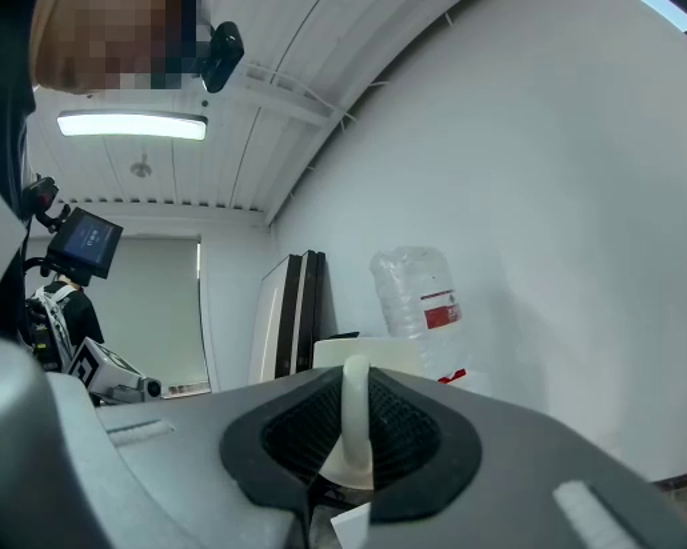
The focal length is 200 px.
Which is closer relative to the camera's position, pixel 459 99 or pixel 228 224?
pixel 459 99

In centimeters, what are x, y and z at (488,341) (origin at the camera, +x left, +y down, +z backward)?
(-61.0, 29.1, -70.9)

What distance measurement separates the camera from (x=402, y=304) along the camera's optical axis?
60.9cm

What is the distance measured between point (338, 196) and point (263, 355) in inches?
58.57

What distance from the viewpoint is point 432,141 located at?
0.906 metres

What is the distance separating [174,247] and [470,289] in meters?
3.143

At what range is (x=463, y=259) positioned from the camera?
32.04 inches

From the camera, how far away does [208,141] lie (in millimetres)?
1498

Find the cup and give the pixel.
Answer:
(390,352)

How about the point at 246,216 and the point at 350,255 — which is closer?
the point at 350,255

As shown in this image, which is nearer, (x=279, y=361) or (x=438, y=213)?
(x=438, y=213)

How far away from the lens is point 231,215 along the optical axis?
2.584 m

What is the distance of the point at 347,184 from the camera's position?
1496 millimetres

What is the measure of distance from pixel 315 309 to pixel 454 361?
3.948ft

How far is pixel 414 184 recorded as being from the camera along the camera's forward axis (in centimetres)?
102.0

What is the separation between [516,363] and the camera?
23.90 inches

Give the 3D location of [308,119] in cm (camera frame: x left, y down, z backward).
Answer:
(29.7, -123.9, -137.3)

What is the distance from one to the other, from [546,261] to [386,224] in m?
0.853
